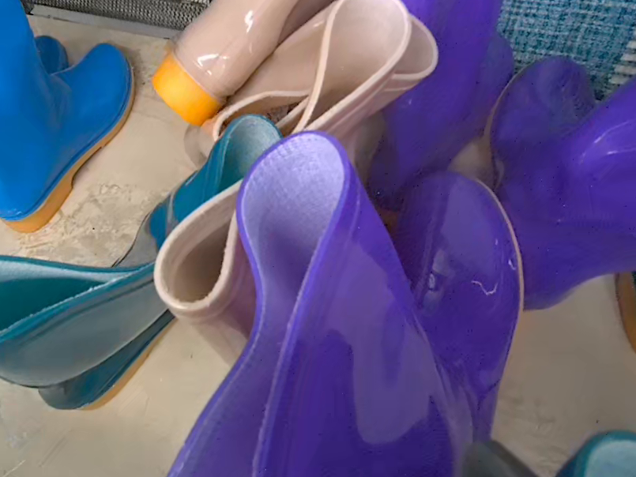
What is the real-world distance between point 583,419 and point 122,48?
602mm

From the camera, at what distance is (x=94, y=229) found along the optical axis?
508 millimetres

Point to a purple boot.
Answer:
(309, 404)

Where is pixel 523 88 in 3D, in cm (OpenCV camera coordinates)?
(17.8, -12.9, 51.6)

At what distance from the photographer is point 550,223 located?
385 millimetres

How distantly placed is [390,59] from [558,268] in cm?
21.5

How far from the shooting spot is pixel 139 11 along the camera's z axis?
0.660 m

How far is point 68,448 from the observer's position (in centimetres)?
40.5

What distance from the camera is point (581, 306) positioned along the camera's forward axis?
0.478 metres

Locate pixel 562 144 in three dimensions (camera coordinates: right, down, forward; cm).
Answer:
(14.9, -5.8, 37.1)

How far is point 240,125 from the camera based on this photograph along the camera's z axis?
0.247m

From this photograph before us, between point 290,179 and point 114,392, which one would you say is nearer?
point 290,179

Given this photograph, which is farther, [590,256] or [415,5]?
[590,256]

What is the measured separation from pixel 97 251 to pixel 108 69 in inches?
8.05

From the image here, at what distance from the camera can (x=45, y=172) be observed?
48.3 cm

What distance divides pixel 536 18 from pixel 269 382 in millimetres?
520

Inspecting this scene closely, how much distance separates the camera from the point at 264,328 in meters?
0.179

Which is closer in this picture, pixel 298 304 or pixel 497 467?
pixel 497 467
